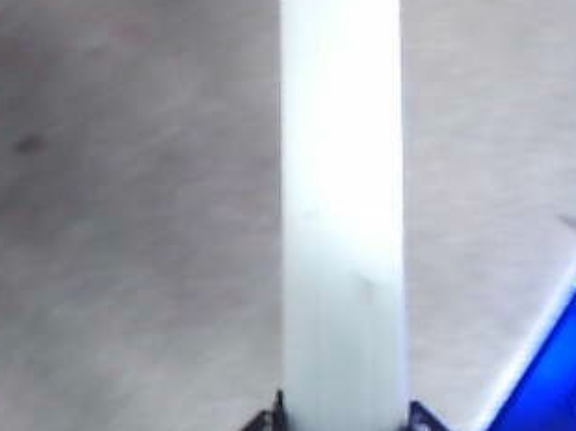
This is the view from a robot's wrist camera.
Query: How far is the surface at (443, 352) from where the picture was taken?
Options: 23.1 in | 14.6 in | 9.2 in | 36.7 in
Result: 9.2 in
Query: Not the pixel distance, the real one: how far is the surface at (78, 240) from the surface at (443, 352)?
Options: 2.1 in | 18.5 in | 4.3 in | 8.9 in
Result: 4.3 in
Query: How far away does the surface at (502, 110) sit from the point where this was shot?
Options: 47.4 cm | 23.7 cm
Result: 23.7 cm
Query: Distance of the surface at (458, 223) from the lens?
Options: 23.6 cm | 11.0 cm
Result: 23.6 cm
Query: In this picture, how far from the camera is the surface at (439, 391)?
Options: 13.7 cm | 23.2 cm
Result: 23.2 cm
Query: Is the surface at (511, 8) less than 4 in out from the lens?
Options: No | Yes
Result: No
